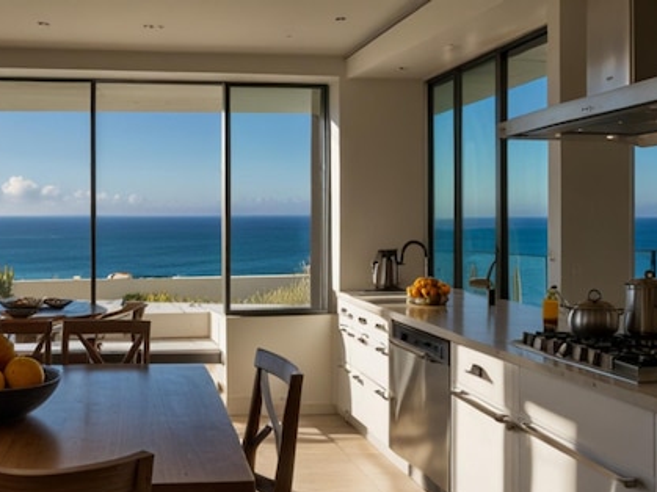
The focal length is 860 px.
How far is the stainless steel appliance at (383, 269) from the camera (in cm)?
615.2
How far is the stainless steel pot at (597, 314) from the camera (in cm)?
305.9
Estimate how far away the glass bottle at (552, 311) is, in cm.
351.7
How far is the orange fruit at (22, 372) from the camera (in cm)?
238.9
